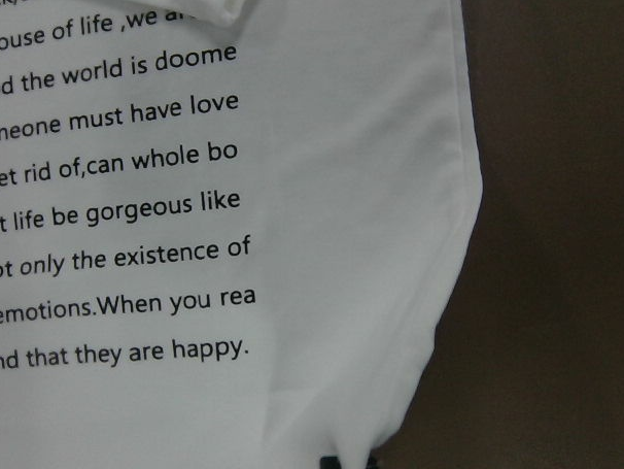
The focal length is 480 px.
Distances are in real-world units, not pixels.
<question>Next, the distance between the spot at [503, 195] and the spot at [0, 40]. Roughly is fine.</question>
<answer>About 239 millimetres, straight-line.</answer>
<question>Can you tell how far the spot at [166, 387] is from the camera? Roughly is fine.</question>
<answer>Depth: 211 millimetres.</answer>
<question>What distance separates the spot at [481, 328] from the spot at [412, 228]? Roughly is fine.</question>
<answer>They're about 50 millimetres apart.</answer>
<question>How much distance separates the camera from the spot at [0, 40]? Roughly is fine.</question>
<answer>Somewhere near 220 millimetres.</answer>
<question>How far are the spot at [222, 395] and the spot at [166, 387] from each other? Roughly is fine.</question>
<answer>~26 millimetres</answer>
